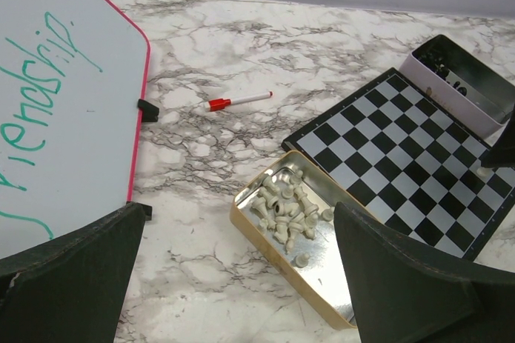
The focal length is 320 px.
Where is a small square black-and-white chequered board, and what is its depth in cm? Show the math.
Position in the image: (395, 150)
Edge pixels: (335, 105), (496, 227)
Size in the image = sqrt((496 - 335)^2 + (227 - 105)^2) = 202 px
True size: about 28.3 cm
Distance from the camera = focal length * true size / size in the image = 320 * 28.3 / 202 = 44.8 cm
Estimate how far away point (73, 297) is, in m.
0.090
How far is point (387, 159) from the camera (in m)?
0.467
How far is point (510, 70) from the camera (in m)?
0.652
